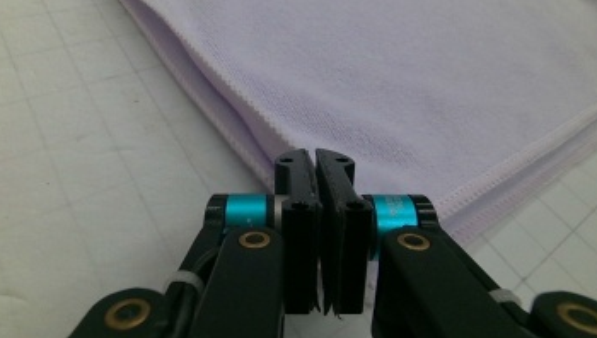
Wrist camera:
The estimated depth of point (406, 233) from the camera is 74mm.
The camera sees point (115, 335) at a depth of 50mm.
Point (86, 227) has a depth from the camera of 106mm.
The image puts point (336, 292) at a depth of 80mm.
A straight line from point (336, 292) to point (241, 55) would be 123mm long.
